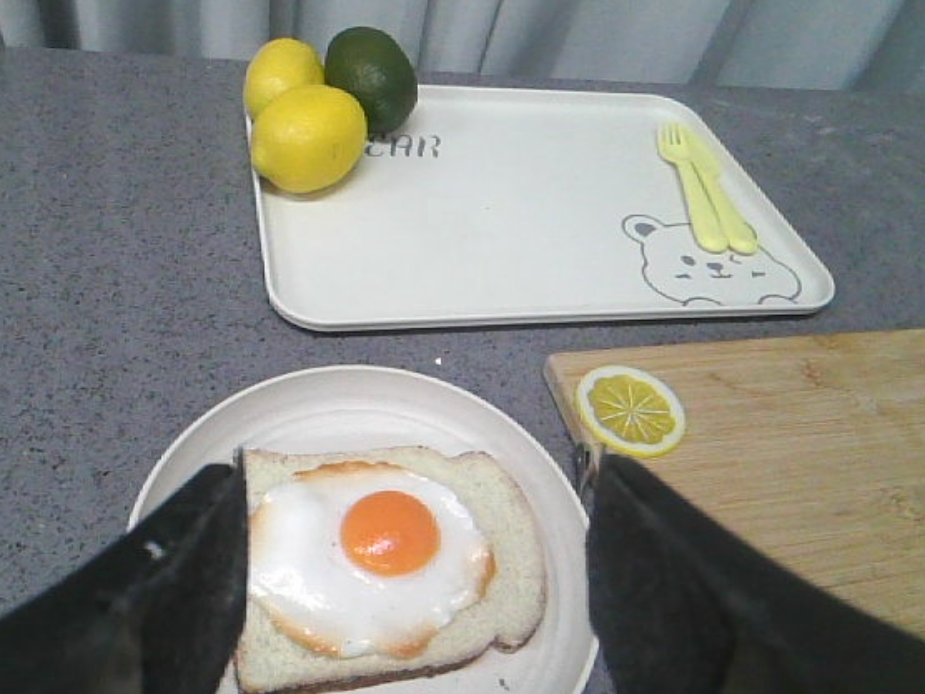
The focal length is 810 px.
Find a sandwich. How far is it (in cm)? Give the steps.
Position in the image: (380, 558)
Opposite edges: (385, 448), (390, 681)
Apparent size = sqrt((390 - 385)^2 + (681 - 448)^2) = 233 px
Real size: about 10.2 cm
Depth = focal length * real size / apparent size = 810 * 10.2 / 233 = 35.5 cm
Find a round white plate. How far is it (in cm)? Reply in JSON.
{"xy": [380, 393], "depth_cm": 41.0}
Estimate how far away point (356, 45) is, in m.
0.573
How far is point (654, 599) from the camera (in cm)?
9.3
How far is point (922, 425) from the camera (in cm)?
45.7
